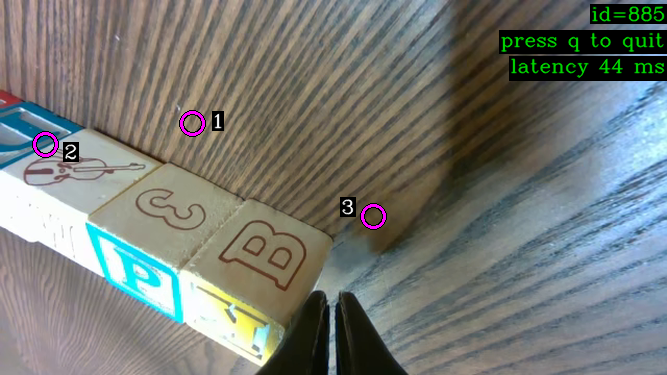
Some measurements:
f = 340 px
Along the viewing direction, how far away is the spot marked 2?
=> approximately 0.103 m
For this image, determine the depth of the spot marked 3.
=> approximately 0.089 m
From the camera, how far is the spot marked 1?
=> approximately 0.095 m
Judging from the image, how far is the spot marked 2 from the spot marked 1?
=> approximately 0.050 m
